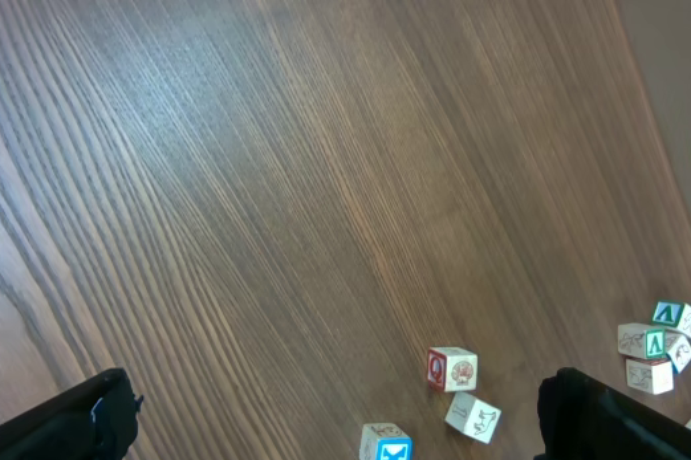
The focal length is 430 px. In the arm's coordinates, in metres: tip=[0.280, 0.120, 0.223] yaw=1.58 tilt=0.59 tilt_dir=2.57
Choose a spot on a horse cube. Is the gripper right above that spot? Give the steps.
Horse cube: at (471, 415)
Where the gripper would land: (231, 291)
Error right in the image ≈ 0.193 m
Error up in the image ≈ -0.106 m
Image right, in the arm's axes = (cos(yaw), sin(yaw)) = (cos(1.58), sin(1.58)) = (-0.009, 1.000)
Image up, in the arm's axes = (-sin(yaw), cos(yaw)) = (-1.000, -0.009)
Move = error right × image right + error up × image up = 0.193 × (-0.009, 1.000) + (-0.106) × (-1.000, -0.009) = (0.104, 0.194) m
Goal = tip + move = (0.280, 0.120) + (0.104, 0.194) = (0.384, 0.314) m
Distance to move = √(0.104² + 0.194²) = 0.220 m
Lined up (within 0.02 m)? 0.220 ≥ 0.02, so no
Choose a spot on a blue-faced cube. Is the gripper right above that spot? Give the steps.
Blue-faced cube: at (386, 450)
Where the gripper would land: (231, 291)
Error right in the image ≈ 0.115 m
Error up in the image ≈ -0.122 m
Image right, in the arm's axes = (cos(yaw), sin(yaw)) = (cos(1.58), sin(1.58)) = (-0.009, 1.000)
Image up, in the arm's axes = (-sin(yaw), cos(yaw)) = (-1.000, -0.009)
Move = error right × image right + error up × image up = 0.115 × (-0.009, 1.000) + (-0.122) × (-1.000, -0.009) = (0.121, 0.116) m
Goal = tip + move = (0.280, 0.120) + (0.121, 0.116) = (0.401, 0.236) m
Distance to move = √(0.121² + 0.116²) = 0.168 m
Lined up (within 0.02 m)? 0.168 ≥ 0.02, so no
